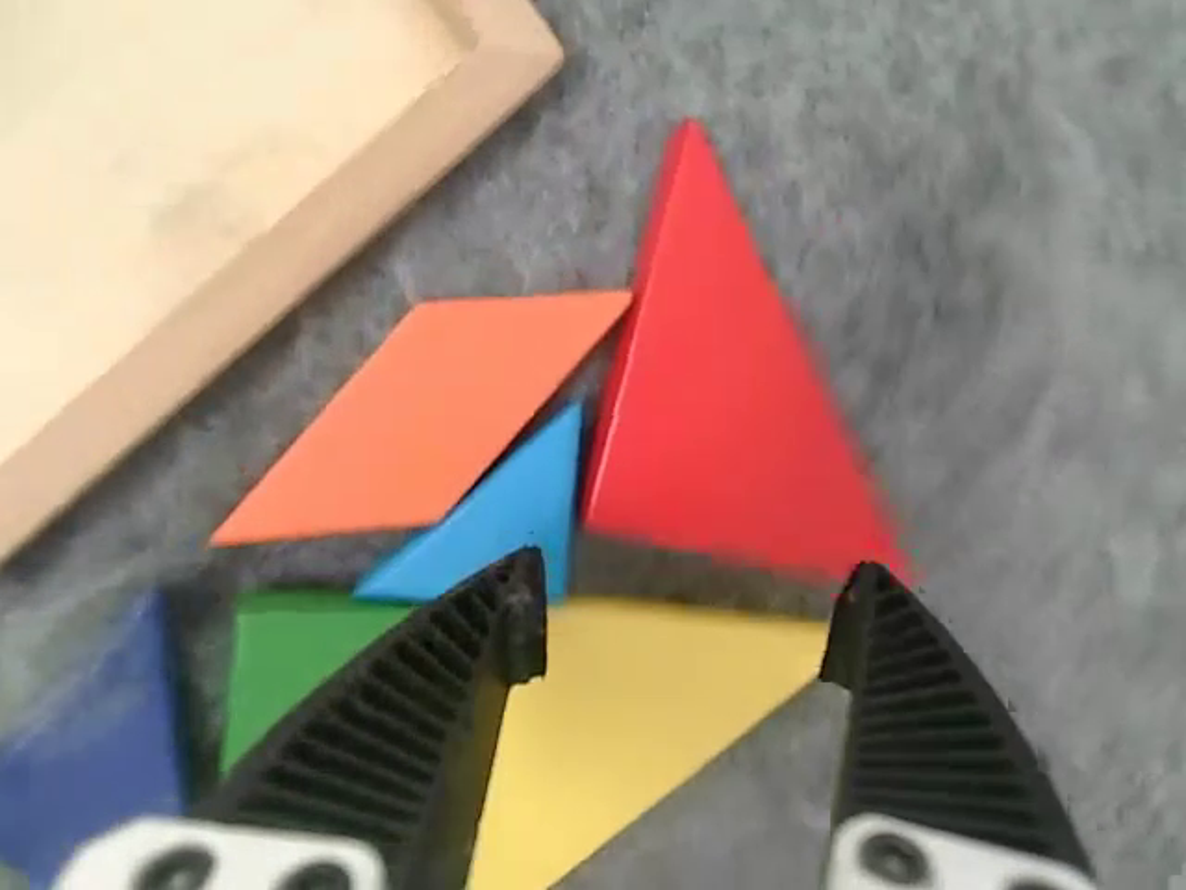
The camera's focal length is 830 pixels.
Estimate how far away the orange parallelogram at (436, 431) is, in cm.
13.4
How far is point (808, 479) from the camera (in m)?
0.156
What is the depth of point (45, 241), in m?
0.123
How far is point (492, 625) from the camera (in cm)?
10.8
